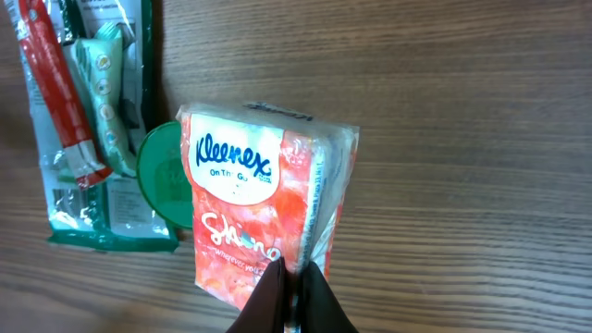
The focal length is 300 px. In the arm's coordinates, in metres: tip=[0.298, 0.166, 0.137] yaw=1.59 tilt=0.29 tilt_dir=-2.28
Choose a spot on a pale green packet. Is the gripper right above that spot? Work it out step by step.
Pale green packet: at (99, 51)
Where the gripper would land: (335, 166)
Error right in the image ≈ -0.177 m
Error up in the image ≈ 0.087 m
Image right, in the arm's axes = (cos(yaw), sin(yaw)) = (cos(1.59), sin(1.59)) = (-0.019, 1.000)
Image up, in the arm's axes = (-sin(yaw), cos(yaw)) = (-1.000, -0.019)
Move = error right × image right + error up × image up = -0.177 × (-0.019, 1.000) + 0.087 × (-1.000, -0.019) = (-0.084, -0.179) m
Target = tip + move = (0.298, 0.166) + (-0.084, -0.179) = (0.214, -0.013) m
Distance to move = √((-0.084)² + (-0.179)²) = 0.198 m
Lined up (within 0.02 m)? 0.198 ≥ 0.02, so no
